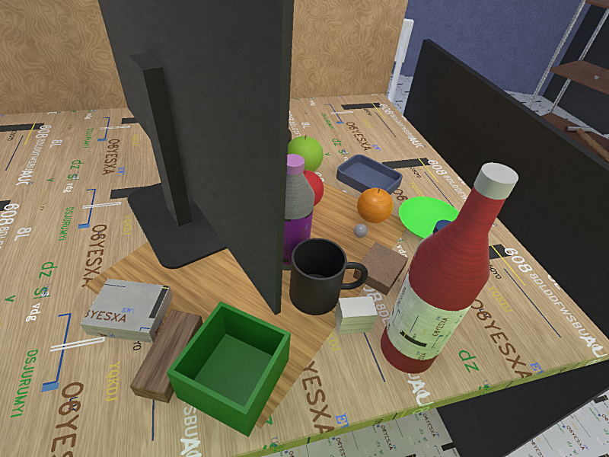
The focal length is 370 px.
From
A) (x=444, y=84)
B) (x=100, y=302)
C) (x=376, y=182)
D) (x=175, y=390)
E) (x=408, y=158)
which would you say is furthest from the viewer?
(x=444, y=84)

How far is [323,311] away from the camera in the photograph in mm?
549

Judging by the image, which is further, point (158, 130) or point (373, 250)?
point (373, 250)

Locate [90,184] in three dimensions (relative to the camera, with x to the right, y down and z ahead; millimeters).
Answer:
(-421, -86, 730)

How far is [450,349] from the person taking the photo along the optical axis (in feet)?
1.729

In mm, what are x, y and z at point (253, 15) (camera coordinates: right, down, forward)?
(-35, -146, 254)

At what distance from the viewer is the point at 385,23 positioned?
98.2 centimetres

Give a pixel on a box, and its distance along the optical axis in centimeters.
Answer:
[128,311], 50.4 centimeters

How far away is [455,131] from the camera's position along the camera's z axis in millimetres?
981

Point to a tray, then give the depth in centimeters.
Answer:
[368, 174], 81.3 centimeters

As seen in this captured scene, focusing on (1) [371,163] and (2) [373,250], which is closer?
(2) [373,250]

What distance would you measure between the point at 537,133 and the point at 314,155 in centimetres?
44.7

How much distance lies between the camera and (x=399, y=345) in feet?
1.544

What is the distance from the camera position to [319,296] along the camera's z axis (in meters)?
0.518

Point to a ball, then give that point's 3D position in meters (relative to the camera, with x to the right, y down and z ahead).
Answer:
(360,231), at (0.099, 0.005, 0.656)

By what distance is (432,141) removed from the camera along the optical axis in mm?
1088

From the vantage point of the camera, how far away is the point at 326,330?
53.4 centimetres

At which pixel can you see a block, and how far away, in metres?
[164,356], 0.461 metres

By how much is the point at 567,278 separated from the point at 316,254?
1.704 ft

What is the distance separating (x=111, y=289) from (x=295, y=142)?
0.432 m

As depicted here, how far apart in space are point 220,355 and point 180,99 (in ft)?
1.093
